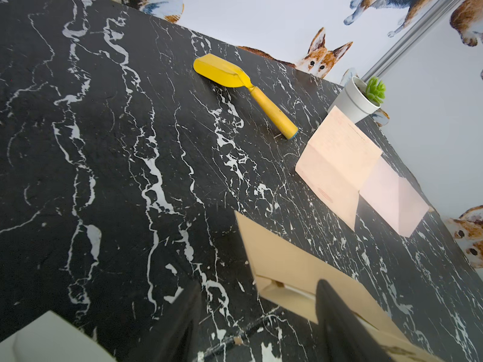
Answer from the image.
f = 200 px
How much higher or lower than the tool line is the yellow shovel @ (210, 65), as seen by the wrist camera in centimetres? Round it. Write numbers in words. up: nine centimetres
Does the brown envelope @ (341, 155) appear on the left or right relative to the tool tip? right
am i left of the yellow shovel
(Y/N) N
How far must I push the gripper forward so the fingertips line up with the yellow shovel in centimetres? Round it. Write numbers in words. twenty-nine centimetres
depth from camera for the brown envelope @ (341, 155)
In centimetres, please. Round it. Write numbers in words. forty centimetres
